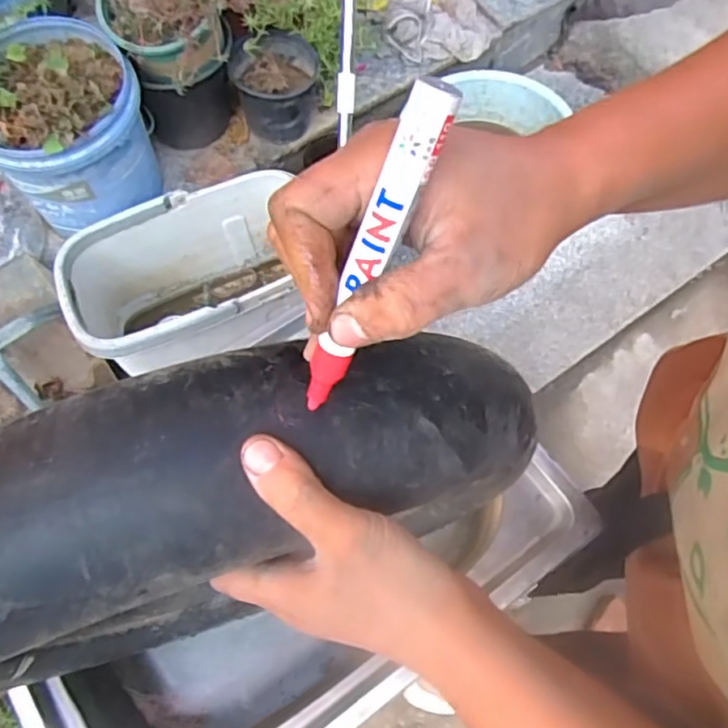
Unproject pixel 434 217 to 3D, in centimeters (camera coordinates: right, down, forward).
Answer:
(2.5, -5.1, 21.9)

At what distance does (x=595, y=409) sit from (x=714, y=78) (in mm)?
1231

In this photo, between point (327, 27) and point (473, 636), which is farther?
point (327, 27)

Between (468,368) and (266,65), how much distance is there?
3.180 feet

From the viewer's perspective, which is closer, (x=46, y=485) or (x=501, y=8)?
(x=46, y=485)

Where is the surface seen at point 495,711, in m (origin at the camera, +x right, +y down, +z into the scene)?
(0.053, 0.140, 0.255)

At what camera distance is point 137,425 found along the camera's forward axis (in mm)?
253

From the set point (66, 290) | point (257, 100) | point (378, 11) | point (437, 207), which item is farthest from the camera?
point (378, 11)

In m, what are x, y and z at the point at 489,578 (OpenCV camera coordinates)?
(0.118, 0.201, 0.592)

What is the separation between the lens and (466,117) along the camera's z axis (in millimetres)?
1407

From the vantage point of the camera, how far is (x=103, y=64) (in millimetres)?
955

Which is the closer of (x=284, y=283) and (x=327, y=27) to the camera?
(x=284, y=283)

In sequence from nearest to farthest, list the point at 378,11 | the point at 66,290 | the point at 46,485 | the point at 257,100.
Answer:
the point at 46,485 < the point at 66,290 < the point at 257,100 < the point at 378,11

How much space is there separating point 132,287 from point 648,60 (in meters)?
1.230

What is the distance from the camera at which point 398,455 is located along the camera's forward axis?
29.0 centimetres

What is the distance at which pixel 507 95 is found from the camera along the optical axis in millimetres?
1339

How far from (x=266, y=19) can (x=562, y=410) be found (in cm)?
98.9

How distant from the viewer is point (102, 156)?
901 mm

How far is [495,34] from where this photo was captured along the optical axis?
1310 mm

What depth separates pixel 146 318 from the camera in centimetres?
120.4

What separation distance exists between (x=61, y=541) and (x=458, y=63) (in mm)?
1300

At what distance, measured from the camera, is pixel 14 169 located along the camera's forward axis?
880 millimetres

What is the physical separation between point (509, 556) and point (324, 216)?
47.9 centimetres
